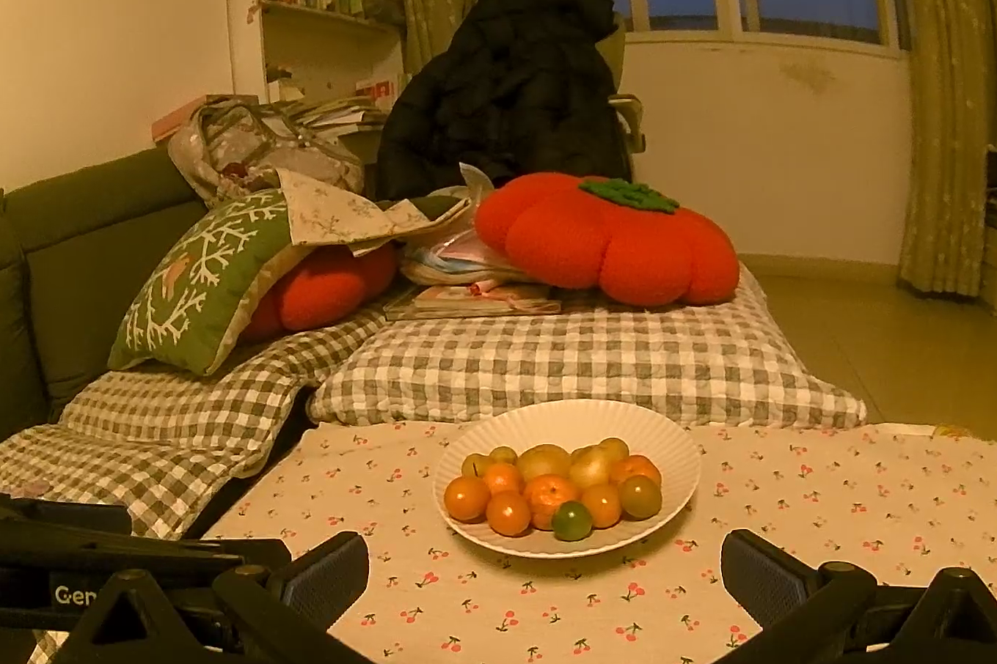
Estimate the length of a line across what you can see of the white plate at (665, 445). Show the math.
True size ~ 20.5 cm
Edge pixels: (432, 485), (699, 474)
Size in pixels = sqrt((699 - 432)**2 + (485 - 474)**2) = 267 px
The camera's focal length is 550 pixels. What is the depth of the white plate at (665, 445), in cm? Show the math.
Distance = focal length * true size / size in pixels = 550 * 20.5 / 267 = 42.2 cm
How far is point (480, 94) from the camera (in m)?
1.183
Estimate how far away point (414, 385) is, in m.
0.578
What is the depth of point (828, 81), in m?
1.747
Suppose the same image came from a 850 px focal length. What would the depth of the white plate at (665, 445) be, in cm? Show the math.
Distance = focal length * true size / size in pixels = 850 * 20.5 / 267 = 65.3 cm
